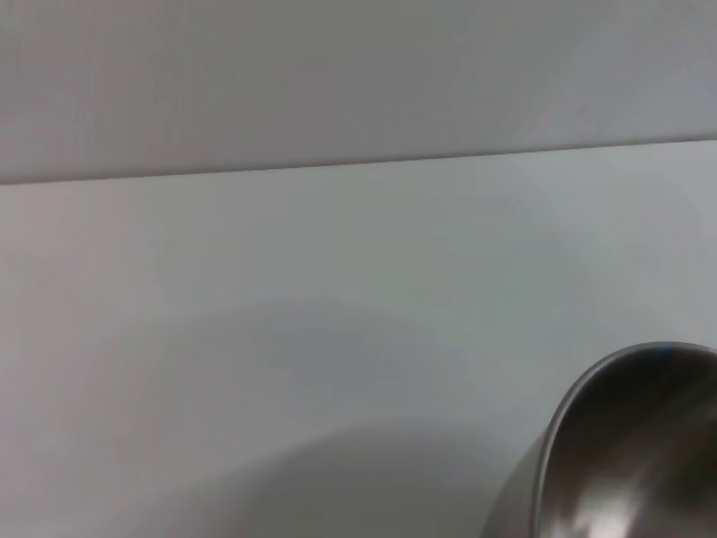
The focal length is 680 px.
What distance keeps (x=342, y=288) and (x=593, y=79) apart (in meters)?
0.231

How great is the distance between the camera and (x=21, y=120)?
32.3 cm

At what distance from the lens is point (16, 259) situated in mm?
340

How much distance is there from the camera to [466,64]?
0.401 m

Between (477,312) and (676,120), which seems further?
(676,120)

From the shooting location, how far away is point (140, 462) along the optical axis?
0.287 meters

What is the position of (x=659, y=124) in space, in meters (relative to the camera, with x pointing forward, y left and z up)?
(0.532, -0.238, 0.114)

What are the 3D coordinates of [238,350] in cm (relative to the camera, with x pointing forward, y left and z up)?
(33.0, 5.5, -3.8)

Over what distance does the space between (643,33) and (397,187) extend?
18.3cm

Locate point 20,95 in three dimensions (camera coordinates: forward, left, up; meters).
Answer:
(0.313, 0.150, 0.080)

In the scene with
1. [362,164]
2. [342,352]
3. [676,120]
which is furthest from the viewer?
[676,120]

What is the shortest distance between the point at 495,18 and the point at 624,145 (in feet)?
0.697

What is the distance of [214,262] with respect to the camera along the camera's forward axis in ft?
1.177

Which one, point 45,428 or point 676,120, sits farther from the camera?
point 676,120

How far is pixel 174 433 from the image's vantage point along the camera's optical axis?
0.972 feet

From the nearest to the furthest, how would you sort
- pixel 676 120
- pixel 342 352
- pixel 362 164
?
1. pixel 342 352
2. pixel 362 164
3. pixel 676 120

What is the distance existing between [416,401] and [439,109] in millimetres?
188

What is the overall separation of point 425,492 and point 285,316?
0.110m

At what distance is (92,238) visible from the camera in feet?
1.156

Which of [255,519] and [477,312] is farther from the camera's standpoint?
[477,312]

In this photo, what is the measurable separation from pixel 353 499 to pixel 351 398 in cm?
4.8

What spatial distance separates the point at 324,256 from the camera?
385mm

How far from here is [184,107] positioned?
351 millimetres
